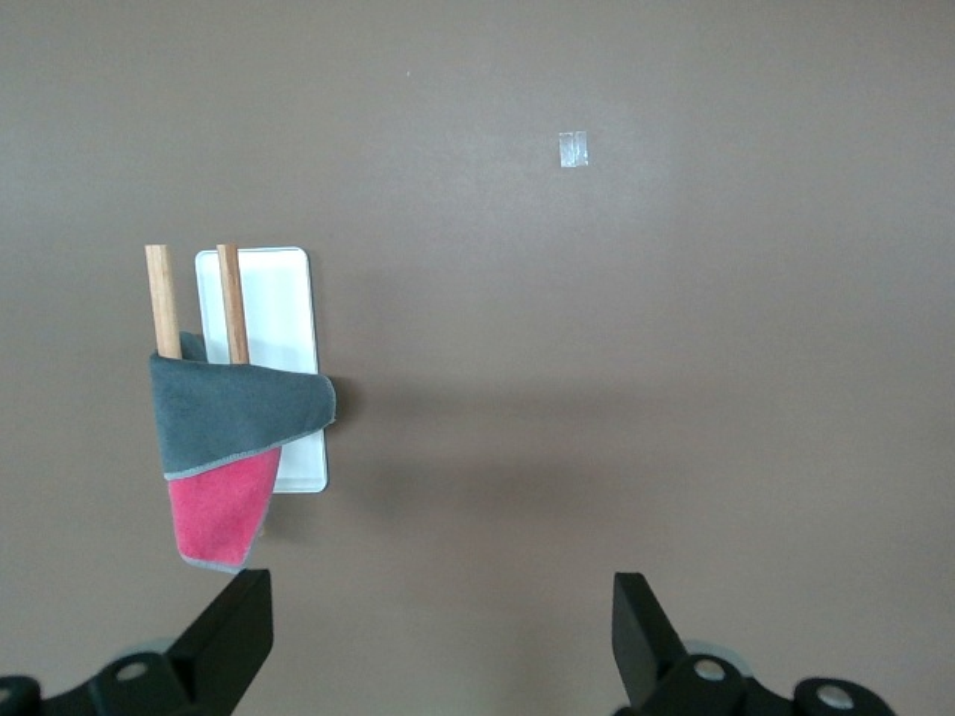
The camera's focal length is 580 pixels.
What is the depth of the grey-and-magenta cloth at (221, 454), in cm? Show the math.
Physical span ≈ 16.1 cm
Endpoints: (188, 560), (249, 365)
Span in pixels = √((249 - 188)² + (560 - 365)²) = 204 px
Depth = focal length × physical span / span in pixels = 580 × 16.1 / 204 = 45.8 cm
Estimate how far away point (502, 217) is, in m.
0.532
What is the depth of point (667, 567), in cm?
58.1
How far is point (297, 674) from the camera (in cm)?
62.0
